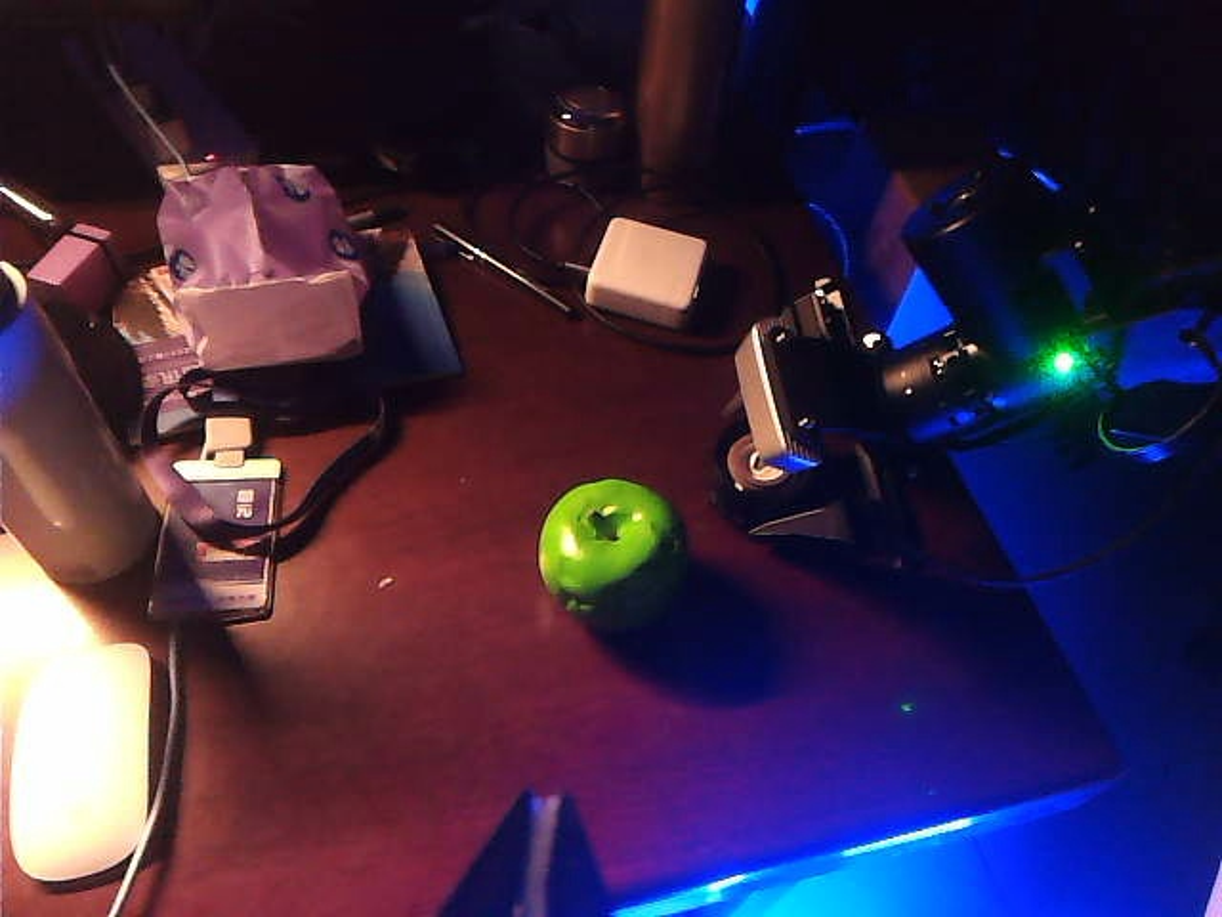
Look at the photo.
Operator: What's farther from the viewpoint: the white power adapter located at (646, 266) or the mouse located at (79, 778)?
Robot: Looks like the white power adapter.
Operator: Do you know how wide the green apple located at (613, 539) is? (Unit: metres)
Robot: It measures about 0.078 m.
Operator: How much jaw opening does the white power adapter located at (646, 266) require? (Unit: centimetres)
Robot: About 7.7 cm across.
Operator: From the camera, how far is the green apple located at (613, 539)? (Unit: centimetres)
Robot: The depth is 44.9 cm.
